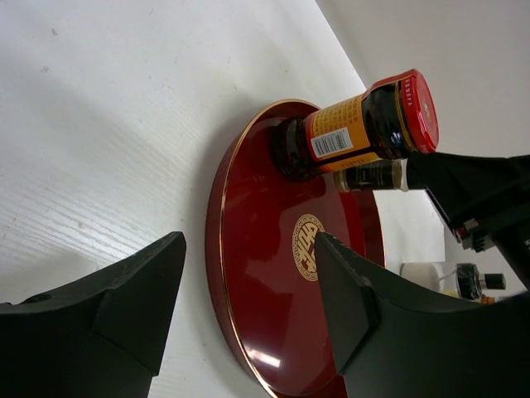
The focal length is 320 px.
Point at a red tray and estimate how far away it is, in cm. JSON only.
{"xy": [266, 217], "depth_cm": 29.2}
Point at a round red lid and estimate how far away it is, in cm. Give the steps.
Position in the image: (418, 104)
Opposite edges: (409, 70), (430, 151)
Size in pixels = √((430 − 409)² + (151 − 70)²) = 84 px
Real size ≈ 6.2 cm
Distance from the camera = focal length × real size / size in pixels = 320 × 6.2 / 84 = 23.6 cm
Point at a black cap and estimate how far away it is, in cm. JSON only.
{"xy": [493, 281], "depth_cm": 47.9}
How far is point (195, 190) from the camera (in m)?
0.24
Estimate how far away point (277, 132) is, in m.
0.31
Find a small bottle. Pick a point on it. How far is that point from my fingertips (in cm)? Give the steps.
Where the fingertips would meet: at (248, 239), depth ≈ 14.9 cm
Small bottle: at (389, 122), depth ≈ 23.8 cm
Forward = object depth − fingertip depth = 23.8 − 14.9 = 8.9 cm
Right of the fingertips ≈ 10.2 cm
Down from the fingertips ≈ -7.7 cm
Straight-line distance = √(forward² + right² + down²) = √(8.9² + 10.2² + (-7.7)²) = 15.6 cm
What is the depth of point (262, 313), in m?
0.27
